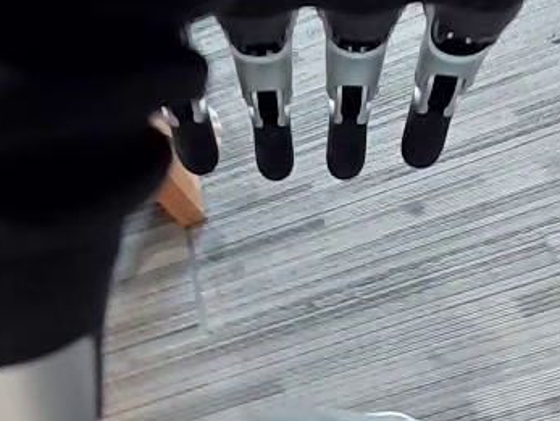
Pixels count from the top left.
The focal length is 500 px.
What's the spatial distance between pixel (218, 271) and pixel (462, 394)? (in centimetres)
Approx. 34.0 centimetres

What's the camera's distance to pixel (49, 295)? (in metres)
Approx. 0.068 metres

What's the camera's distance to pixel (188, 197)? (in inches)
Approx. 26.9 inches

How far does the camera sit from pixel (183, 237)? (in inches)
Approx. 28.0 inches

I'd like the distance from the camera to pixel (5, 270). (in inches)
Approx. 2.5 inches

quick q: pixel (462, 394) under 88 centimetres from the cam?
Yes

